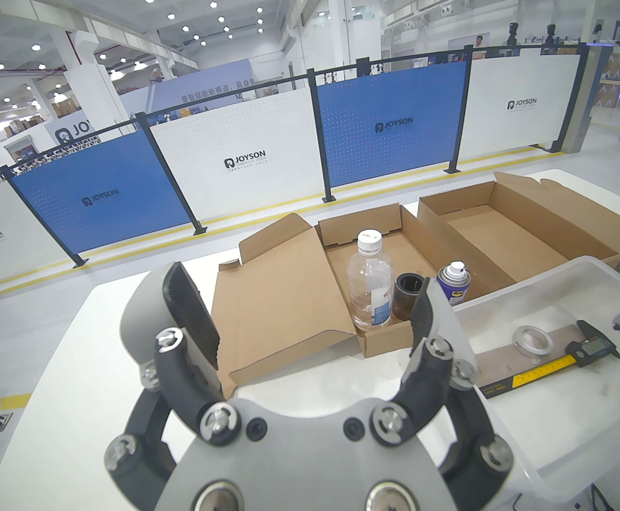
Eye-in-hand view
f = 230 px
Q1. Is point (x=98, y=415) farther from the camera than point (x=524, y=67), or is it the other way around? Answer in JSON.
A1. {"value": "point (x=524, y=67)"}

Q2. Let me know the depth of point (x=72, y=233). Answer in cm. Answer in JSON.
A2. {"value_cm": 234.7}

Q3. What's the spatial distance between the black cylinder seen at (x=406, y=294) and point (x=72, y=233)? Answer in cm. Answer in JSON.
A3. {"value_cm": 334.2}

Q4. Checking: how far is the spray can seen at (x=452, y=284) from my camera right now? Answer in cm. Answer in JSON.
A4. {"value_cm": 32.3}

Q5. Which one is deeper in the image, point (x=538, y=223) or the black cylinder seen at (x=406, y=294)? Answer in JSON.
A5. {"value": "point (x=538, y=223)"}

Q6. So how far away from us is point (x=289, y=265) in this picture? Answer in cm. Answer in JSON.
A6. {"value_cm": 49.2}

Q7. Of point (x=83, y=117) and point (x=319, y=230), which has the smaller depth? Answer in JSON.
A7. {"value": "point (x=319, y=230)"}

Q8. Estimate the true distance between point (x=289, y=265) and the spray can seen at (x=452, y=284). Answer in cm. Answer in JSON.
A8. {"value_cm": 29.5}

